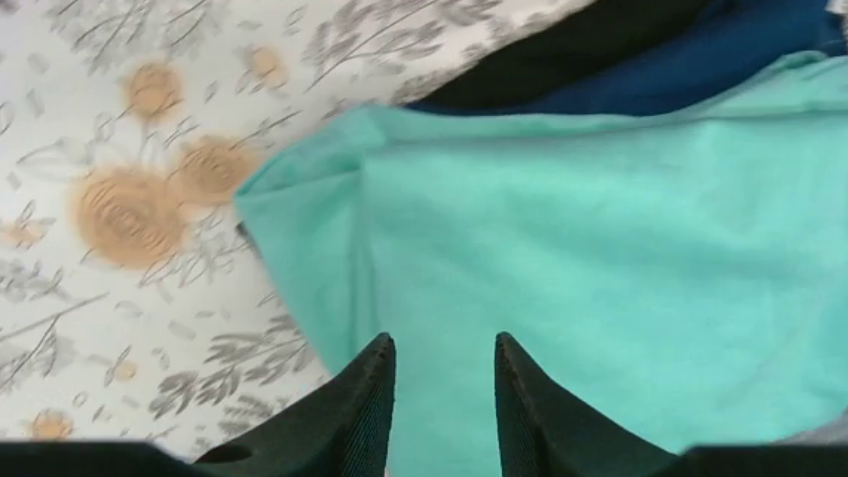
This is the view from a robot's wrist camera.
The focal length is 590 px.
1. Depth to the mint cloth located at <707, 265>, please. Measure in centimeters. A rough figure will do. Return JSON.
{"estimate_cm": 24}
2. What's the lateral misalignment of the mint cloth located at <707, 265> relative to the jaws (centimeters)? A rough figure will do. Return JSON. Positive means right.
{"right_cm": 11}
